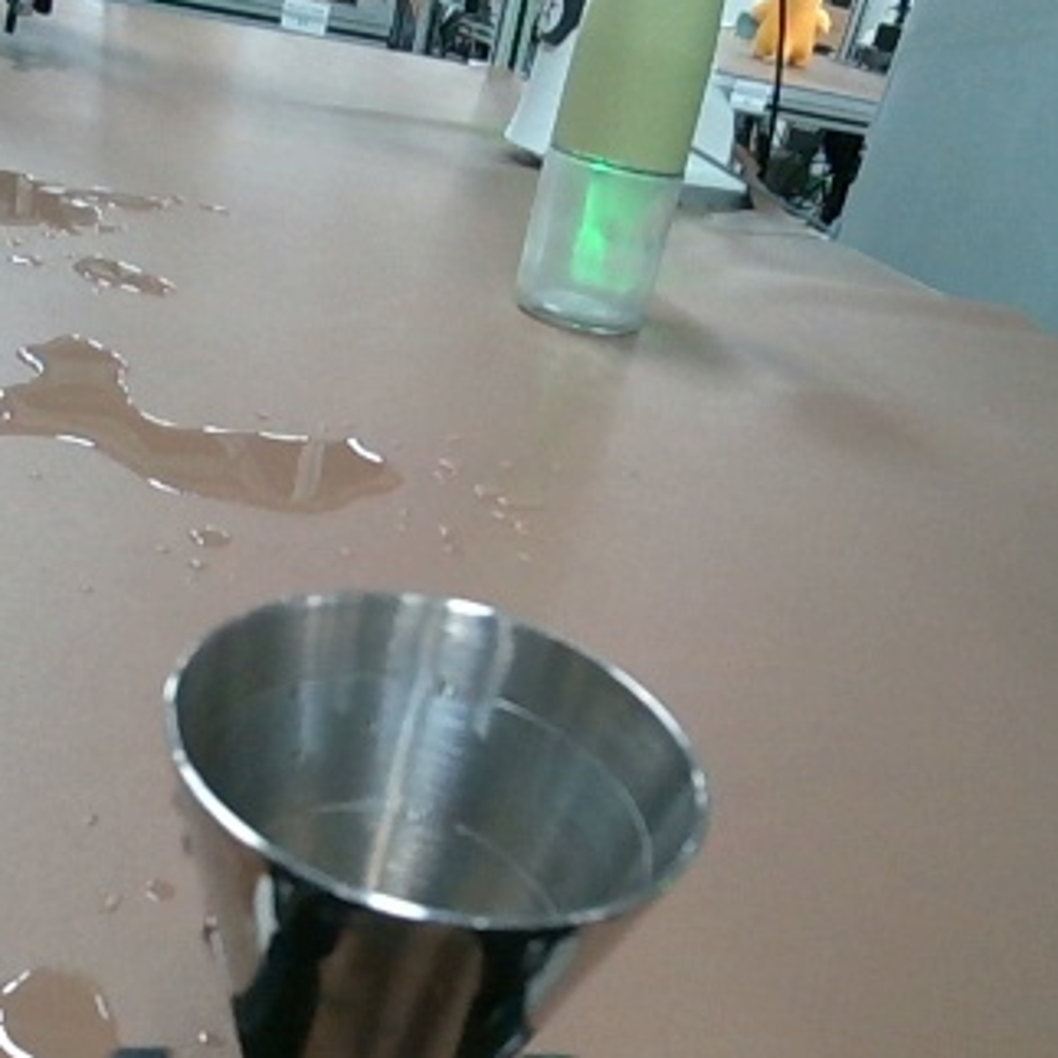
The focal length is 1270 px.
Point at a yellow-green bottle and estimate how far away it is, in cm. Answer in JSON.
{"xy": [650, 27], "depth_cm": 60.5}
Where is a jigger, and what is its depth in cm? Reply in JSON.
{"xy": [437, 800], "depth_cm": 13.5}
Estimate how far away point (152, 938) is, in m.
0.247
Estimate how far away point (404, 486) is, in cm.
45.7
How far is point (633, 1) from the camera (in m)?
0.603
